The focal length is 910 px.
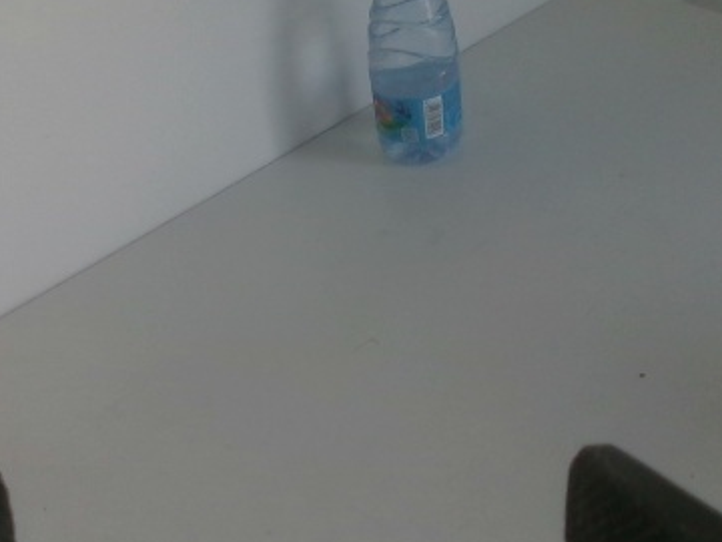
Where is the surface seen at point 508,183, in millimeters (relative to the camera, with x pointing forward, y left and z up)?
(694, -109, 65)

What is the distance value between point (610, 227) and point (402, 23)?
20.1 cm

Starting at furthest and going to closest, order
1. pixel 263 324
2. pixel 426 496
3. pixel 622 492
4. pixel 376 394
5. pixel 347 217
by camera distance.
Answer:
pixel 347 217 → pixel 263 324 → pixel 376 394 → pixel 426 496 → pixel 622 492

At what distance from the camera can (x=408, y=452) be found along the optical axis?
513 millimetres

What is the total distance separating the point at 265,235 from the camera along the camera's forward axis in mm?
695

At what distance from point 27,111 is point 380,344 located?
275 mm

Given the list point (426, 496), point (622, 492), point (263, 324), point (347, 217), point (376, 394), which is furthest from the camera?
point (347, 217)

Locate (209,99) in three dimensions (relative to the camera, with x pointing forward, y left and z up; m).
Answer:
(0.667, 0.112, 0.127)

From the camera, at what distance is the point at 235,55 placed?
66.3 cm

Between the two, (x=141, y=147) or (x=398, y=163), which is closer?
(x=141, y=147)

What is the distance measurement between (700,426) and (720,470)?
29 mm

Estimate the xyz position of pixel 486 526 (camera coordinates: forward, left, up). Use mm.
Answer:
(470, -63, -130)

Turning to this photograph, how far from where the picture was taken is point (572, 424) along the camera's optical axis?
51.2 centimetres

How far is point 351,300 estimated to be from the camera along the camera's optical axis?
622 millimetres

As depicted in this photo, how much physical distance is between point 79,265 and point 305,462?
0.26 m

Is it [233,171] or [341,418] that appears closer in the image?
[341,418]

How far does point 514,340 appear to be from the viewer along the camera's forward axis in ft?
1.87

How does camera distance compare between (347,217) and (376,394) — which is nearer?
(376,394)

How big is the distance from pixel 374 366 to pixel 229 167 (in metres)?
0.23

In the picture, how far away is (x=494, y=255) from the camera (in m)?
0.63

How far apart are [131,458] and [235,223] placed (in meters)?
0.23

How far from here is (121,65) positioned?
608 mm

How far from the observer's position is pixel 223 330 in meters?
0.62
